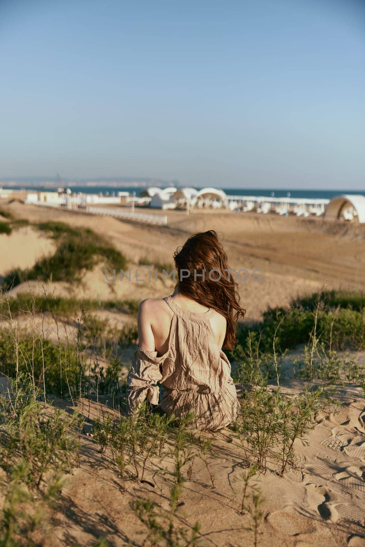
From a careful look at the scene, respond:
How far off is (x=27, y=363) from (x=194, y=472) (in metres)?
2.28

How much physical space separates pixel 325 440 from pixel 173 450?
3.49 feet

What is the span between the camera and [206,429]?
9.40 feet

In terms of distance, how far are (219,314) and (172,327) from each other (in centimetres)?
35

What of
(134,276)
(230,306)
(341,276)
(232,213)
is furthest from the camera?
(232,213)

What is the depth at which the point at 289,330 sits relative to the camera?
579 cm

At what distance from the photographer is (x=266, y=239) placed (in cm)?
2184

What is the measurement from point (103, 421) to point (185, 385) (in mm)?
597

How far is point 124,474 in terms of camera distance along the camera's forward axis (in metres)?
2.31

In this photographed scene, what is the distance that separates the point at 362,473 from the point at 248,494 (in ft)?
2.59

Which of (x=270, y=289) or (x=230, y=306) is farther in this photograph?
(x=270, y=289)

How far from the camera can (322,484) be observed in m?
2.41

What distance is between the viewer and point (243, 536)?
6.35ft

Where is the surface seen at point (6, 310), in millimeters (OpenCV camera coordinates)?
(-2542, 537, 6250)

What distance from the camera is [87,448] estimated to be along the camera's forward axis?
2.55 meters

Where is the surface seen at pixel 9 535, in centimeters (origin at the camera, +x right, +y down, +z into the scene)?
(-62, 94, 155)

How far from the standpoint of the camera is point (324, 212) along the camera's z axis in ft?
92.4

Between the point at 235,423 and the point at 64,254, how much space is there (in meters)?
9.00

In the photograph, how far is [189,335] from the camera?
9.02ft

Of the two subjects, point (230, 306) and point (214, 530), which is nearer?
point (214, 530)

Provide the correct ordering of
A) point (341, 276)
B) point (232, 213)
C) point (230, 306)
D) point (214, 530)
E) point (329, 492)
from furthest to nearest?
1. point (232, 213)
2. point (341, 276)
3. point (230, 306)
4. point (329, 492)
5. point (214, 530)

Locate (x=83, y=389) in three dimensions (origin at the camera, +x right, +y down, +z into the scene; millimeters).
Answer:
(-860, 1013, 3771)

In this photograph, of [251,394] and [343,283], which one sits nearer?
[251,394]
